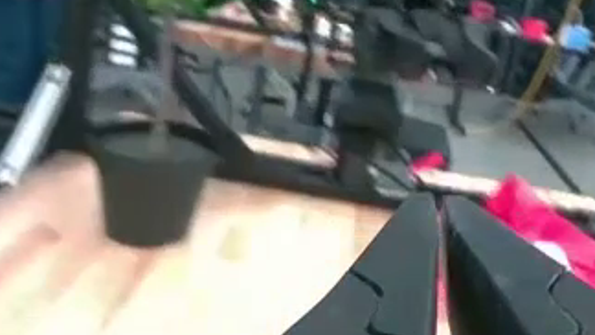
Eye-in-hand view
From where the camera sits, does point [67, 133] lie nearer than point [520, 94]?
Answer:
Yes
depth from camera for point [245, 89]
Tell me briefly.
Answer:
Judging by eye, point [245, 89] is 120.7 inches from the camera.
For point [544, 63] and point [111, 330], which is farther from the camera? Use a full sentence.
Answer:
Of the pair point [544, 63] and point [111, 330], the one farther out is point [544, 63].
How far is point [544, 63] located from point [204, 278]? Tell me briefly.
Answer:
As the crow flies, point [544, 63] to point [204, 278] is 177.8 inches.
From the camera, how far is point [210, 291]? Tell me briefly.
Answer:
The camera sees point [210, 291] at a depth of 22.0 inches.
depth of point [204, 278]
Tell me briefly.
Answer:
The distance from the camera to point [204, 278] is 22.7 inches.
